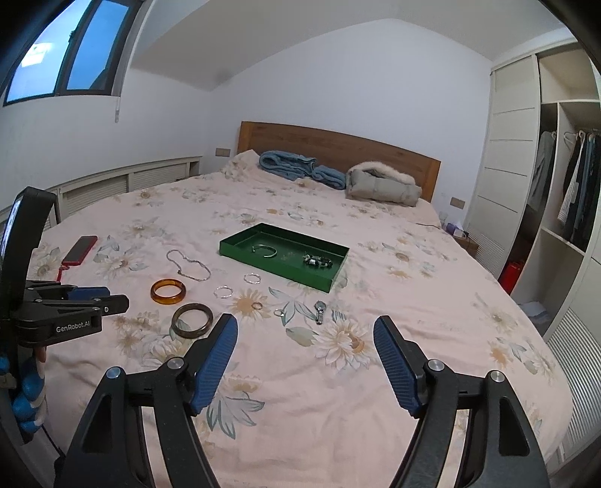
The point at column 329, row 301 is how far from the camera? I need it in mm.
around 477 millimetres
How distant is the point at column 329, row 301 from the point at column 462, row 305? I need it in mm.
around 390 millimetres
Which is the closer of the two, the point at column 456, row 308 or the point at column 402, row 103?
the point at column 456, row 308
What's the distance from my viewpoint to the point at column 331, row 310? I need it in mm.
around 450 millimetres
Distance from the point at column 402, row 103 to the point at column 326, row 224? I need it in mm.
around 1598 millimetres
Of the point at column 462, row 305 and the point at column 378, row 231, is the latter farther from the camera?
yes
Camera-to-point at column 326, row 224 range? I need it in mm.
around 949 millimetres
